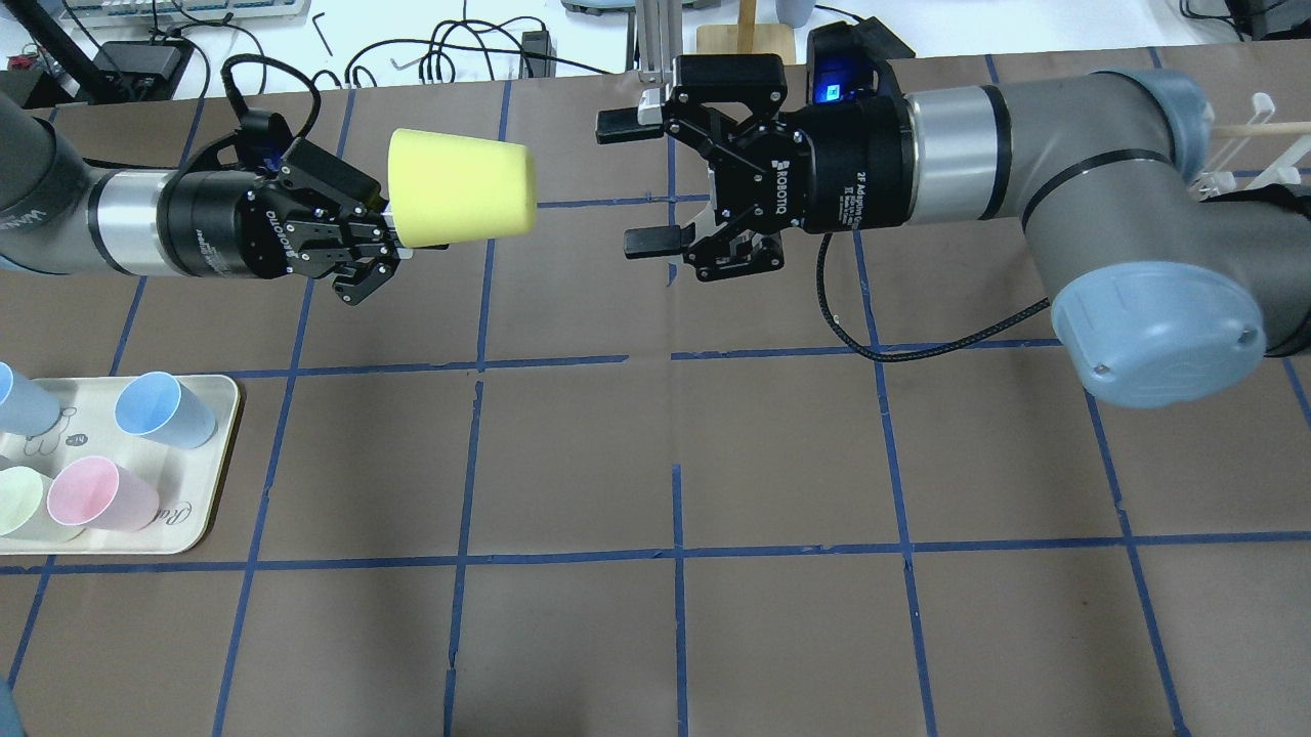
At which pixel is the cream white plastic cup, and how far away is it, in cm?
(25, 510), 77.3 cm
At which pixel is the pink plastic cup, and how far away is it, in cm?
(85, 490), 80.5 cm
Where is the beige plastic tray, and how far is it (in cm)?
(133, 464), 86.5 cm
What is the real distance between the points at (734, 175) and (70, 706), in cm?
87.6
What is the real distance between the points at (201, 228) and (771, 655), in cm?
63.0
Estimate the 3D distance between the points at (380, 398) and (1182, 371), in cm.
80.5
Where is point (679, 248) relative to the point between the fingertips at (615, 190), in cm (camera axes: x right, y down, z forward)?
4.1, 3.1, 2.5
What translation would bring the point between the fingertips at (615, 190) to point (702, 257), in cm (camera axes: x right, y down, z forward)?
5.6, 3.7, 2.8
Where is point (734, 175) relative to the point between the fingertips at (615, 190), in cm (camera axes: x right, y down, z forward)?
7.1, -0.1, -3.2
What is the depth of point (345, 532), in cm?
81.1
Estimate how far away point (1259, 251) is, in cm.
32.1
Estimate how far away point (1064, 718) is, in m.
0.702
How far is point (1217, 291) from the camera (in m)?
0.308
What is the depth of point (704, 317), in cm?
90.2
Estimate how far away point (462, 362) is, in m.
0.897
